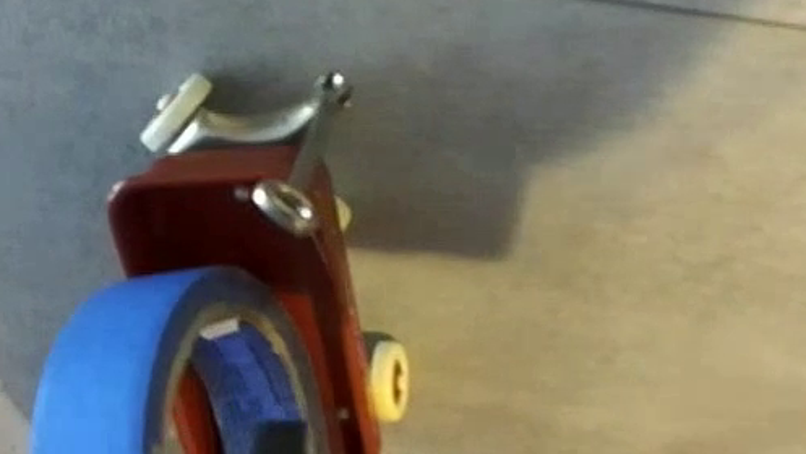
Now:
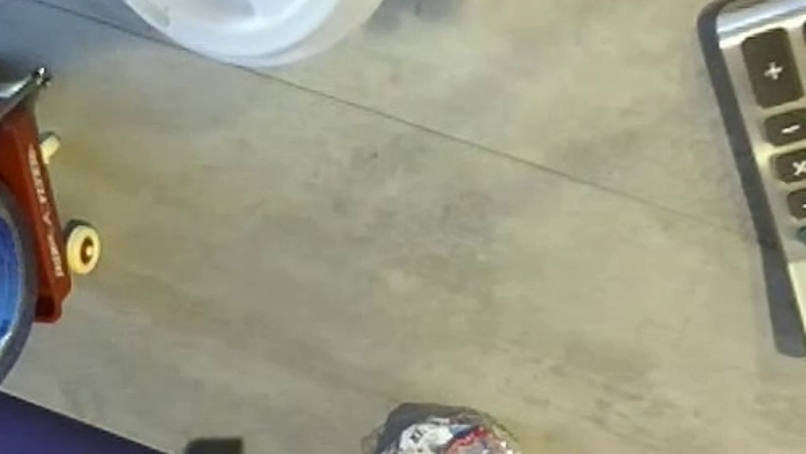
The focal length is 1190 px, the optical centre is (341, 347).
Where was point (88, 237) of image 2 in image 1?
[396, 360]
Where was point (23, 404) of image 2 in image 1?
out of view
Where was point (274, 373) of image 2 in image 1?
out of view
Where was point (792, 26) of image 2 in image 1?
out of view
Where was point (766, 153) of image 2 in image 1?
out of view
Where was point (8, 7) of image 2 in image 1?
out of view
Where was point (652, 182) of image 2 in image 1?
out of view
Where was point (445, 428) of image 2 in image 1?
out of view
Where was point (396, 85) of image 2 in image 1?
out of view
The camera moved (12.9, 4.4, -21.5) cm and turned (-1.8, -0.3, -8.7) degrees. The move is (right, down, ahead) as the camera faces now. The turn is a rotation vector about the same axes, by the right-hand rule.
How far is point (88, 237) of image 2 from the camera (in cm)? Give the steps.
In image 1: (396, 360)
Lens distortion: small
Corrected for the turn = (396, 360) rotated by (1.8, 0.3, 8.7) degrees = (402, 331)
Disparity in x = 402 - 88 = 314 px
Pixels from centre = 402 - 341 = 61 px
Depth = (focal length · move right - pixels from centre · move ahead) / disparity = (1190 · 12.9 - 61 · (-21.5)) / 314 = (15351 - (-1311.5)) / 314 = 16662.5 / 314 = 53.1 cm
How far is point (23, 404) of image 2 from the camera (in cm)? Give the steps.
In image 1: out of view, so can't triangulate
Depth by eye ≈ 63.0 cm
